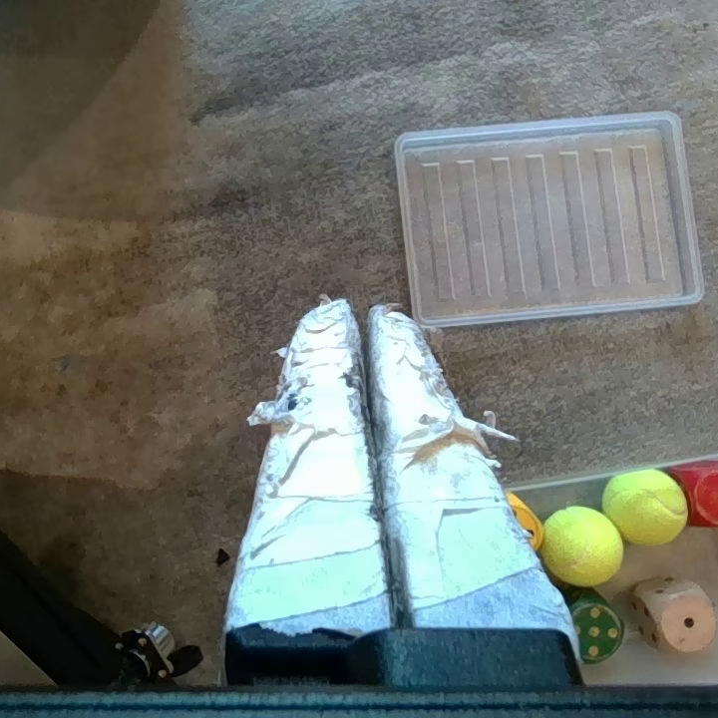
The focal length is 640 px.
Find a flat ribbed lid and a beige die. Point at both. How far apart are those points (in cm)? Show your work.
Flat ribbed lid: at (550, 219), depth ≈ 60.6 cm
Beige die: at (672, 613), depth ≈ 52.9 cm
Offset across the image ≈ 35.2 cm
Depth offset = 60.6 − 52.9 = 7.7 cm
Straight-line distance = √(offset across the image² + depth offset²) = √(35.2² + 7.7²) = 36.0 cm
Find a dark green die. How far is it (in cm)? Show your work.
Location: (595, 629)
Edge pixels: (587, 589), (607, 658)
Apparent size = √((607 − 587)² + (658 − 589)²) = 72 px
Physical size ≈ 5.6 cm
Distance from the camera = focal length × physical size / apparent size = 640 × 5.6 / 72 = 49.8 cm
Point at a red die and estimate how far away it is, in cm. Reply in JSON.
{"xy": [711, 495], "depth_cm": 53.8}
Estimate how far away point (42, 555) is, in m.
0.586
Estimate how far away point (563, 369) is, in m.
0.596
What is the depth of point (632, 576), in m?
0.577
